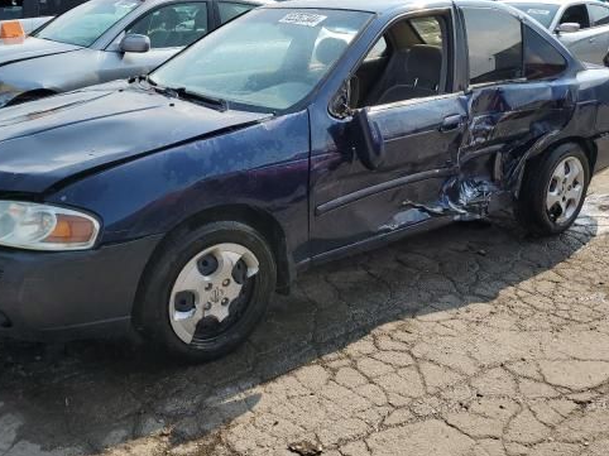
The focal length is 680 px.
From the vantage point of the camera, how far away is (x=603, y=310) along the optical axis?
12.9ft

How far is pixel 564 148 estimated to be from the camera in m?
4.70

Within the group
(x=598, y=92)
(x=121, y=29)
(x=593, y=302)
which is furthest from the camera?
(x=121, y=29)

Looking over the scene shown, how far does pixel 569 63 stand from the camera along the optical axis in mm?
4787

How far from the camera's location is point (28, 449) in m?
2.58

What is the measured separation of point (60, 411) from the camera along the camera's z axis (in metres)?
2.81

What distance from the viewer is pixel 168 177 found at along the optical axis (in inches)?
111

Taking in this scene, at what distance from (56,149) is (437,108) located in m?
2.10

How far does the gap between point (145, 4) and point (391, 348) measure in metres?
4.17

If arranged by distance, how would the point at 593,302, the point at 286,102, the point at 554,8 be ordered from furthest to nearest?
the point at 554,8
the point at 593,302
the point at 286,102

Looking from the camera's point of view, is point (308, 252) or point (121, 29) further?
point (121, 29)

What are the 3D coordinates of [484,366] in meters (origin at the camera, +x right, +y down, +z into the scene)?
(0.85, 0.66, 3.31)

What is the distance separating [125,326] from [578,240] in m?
3.41

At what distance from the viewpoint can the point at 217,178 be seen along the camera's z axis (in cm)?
292

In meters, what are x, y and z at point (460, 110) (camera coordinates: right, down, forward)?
(0.91, -0.68, 4.00)

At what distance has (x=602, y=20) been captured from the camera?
1079 cm

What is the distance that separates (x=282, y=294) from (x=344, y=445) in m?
1.00

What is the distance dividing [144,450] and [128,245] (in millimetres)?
794

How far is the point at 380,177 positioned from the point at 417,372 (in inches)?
40.3

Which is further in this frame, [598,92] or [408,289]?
[598,92]

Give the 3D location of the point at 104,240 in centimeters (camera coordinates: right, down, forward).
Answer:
(-79, 5, 267)

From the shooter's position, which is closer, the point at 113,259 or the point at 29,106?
the point at 113,259

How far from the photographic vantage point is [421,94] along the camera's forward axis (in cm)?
396
